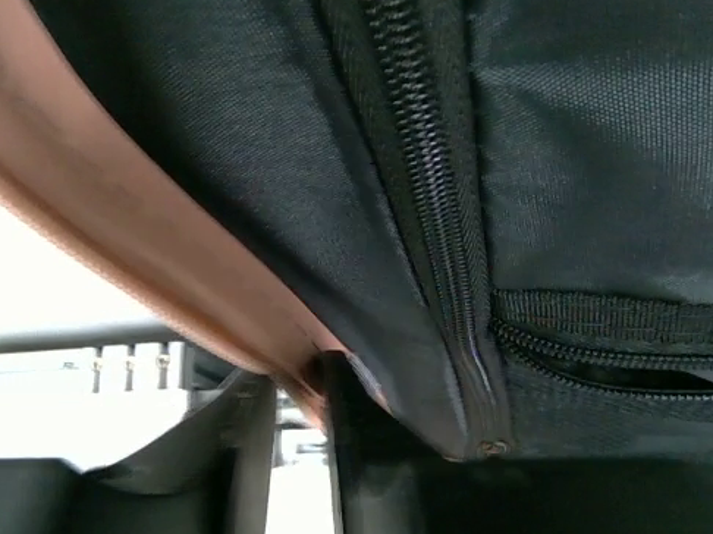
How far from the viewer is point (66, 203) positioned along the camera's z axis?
0.321ft

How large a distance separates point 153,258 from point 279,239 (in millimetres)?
28

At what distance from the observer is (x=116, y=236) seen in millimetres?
104

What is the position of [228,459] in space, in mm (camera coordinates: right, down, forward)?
(-17, 26, 76)

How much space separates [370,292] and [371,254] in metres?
0.01

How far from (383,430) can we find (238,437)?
0.89 inches

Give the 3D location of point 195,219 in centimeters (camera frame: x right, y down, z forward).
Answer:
(-3.3, -1.0, 11.7)

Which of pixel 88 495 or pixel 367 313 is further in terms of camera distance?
pixel 367 313

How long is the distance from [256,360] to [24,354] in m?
0.46

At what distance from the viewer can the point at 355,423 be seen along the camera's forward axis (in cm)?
9.2

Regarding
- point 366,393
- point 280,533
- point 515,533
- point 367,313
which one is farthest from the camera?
point 280,533

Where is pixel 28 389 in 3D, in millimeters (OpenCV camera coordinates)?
(-283, 106, 472)

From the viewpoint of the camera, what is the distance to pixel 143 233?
0.354 feet

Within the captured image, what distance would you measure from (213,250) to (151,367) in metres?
0.38

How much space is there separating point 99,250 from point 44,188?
14 mm

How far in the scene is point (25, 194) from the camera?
0.09m

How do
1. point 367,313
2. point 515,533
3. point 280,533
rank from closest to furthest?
point 515,533, point 367,313, point 280,533

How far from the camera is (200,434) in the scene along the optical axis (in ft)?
0.28

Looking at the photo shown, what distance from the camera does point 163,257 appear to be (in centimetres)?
11.1

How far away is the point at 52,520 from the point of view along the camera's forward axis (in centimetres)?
3.2

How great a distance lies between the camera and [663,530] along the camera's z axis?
0.101ft

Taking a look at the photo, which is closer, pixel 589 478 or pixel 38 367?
pixel 589 478

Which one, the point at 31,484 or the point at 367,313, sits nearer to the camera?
the point at 31,484
